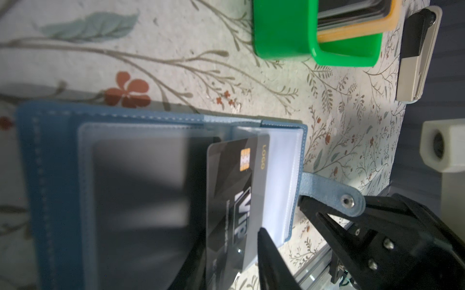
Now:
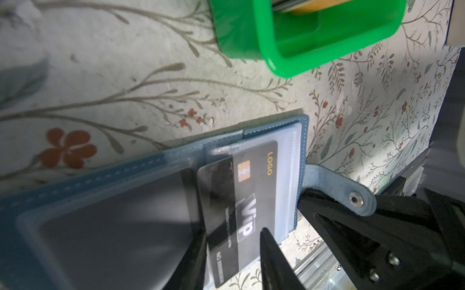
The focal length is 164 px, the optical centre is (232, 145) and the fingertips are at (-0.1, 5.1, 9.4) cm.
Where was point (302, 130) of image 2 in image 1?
[302, 137]
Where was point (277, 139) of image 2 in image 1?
[284, 137]
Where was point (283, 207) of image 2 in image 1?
[281, 212]
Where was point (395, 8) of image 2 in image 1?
[374, 48]
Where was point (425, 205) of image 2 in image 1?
[401, 202]
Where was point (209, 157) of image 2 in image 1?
[235, 133]
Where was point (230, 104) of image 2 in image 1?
[254, 96]
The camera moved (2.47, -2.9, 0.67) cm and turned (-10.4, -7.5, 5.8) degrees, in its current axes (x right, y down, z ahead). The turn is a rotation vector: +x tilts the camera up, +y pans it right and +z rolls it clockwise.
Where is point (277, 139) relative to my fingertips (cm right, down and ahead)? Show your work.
Match in image 1: (284, 137)
Lens distortion: small
With the camera's turn undone = (284, 137) rotated by (10.4, 7.5, -5.8) degrees = (308, 98)
Parallax in y = 98 − 139 = -41 px
Pixels from centre = 98 − 145 = -47 px
Depth = (focal length × move down − pixels from centre × move ahead) / parallax = (164 × (-2.9) − (-47) × 0.67) / (-41) = (-475.6 − (-31.49)) / (-41) = -444.11 / (-41) = 10.8 cm
Right of the camera = (x − centre x) × depth / focal length = (277 − 232) × 10.8 / 164 = 3.0 cm
Down from the camera = (y − centre y) × depth / focal length = (139 − 145) × 10.8 / 164 = -0.4 cm
Offset = (right, down, depth) − fingertips = (3.0, -0.4, 10.8) − (-0.1, 5.1, 9.4) = (3.1, -5.5, 1.4) cm
Is that point where the fingertips would close? no
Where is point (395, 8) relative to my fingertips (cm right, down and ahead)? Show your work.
Match in image 1: (374, 48)
Lens distortion: small
With the camera's turn undone = (374, 48) rotated by (10.4, 7.5, -5.8) degrees = (430, -38)
Parallax in y = -38 − 8 = -46 px
Pixels from centre = -38 − 145 = -183 px
Depth = (focal length × move down − pixels from centre × move ahead) / parallax = (164 × (-2.9) − (-183) × 0.67) / (-46) = (-475.6 − (-122.61)) / (-46) = -352.99 / (-46) = 7.7 cm
Right of the camera ≈ 7.7 cm
Down from the camera ≈ -6.0 cm
Offset = (right, down, depth) − fingertips = (7.7, -6.0, 7.7) − (-0.1, 5.1, 9.4) = (7.8, -11.1, -1.7) cm
Is that point where the fingertips would close? no
